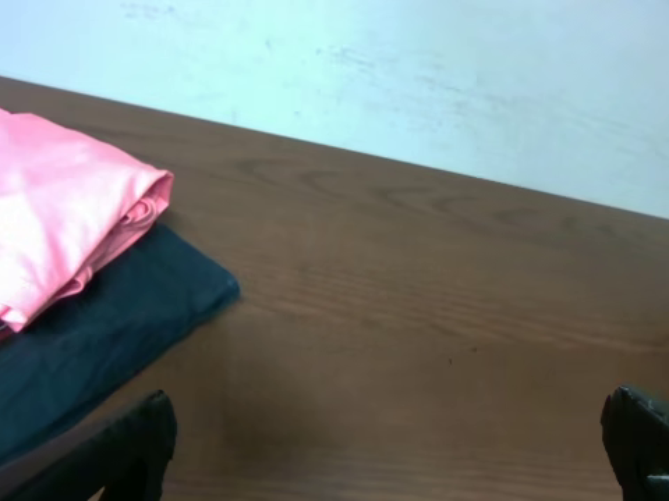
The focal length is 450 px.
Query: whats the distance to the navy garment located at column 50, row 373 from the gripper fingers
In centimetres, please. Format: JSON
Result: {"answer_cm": 30.6}
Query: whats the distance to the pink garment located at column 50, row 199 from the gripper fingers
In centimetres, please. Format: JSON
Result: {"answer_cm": 33.7}
